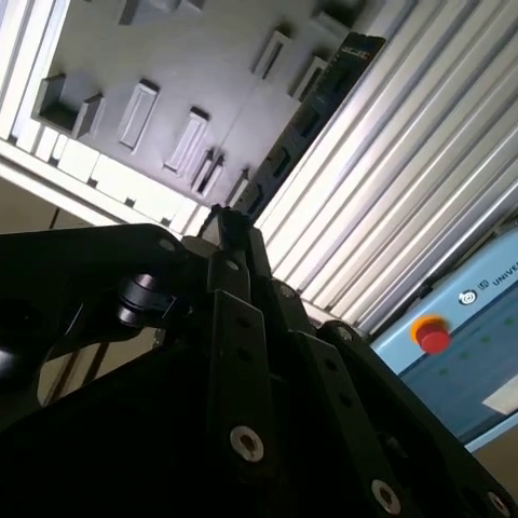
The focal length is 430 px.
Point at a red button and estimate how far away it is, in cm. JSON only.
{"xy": [433, 339], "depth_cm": 40.5}
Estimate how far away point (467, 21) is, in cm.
33.0
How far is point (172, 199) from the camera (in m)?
0.41
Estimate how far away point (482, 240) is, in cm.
42.0
